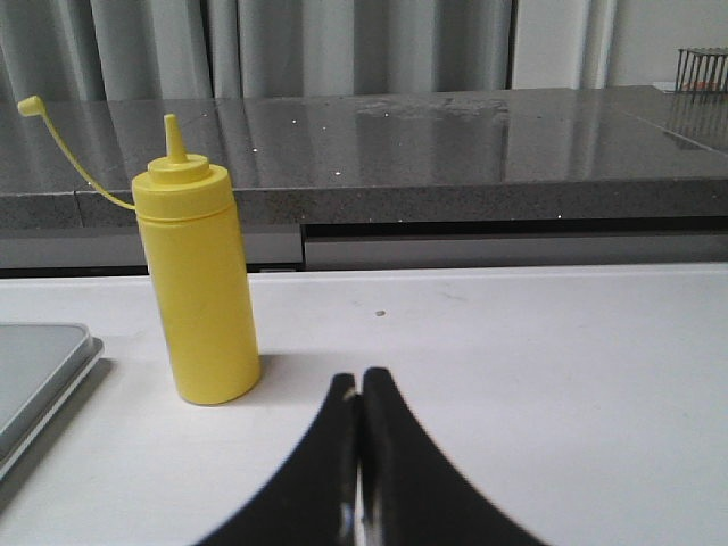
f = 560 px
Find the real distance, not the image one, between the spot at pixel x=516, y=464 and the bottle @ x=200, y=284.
Roughly 226 mm in a straight line.
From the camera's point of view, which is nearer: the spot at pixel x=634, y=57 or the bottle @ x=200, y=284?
The bottle @ x=200, y=284 sits closer.
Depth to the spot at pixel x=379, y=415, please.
92 mm, roughly.
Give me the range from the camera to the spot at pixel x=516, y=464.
343 mm or so.
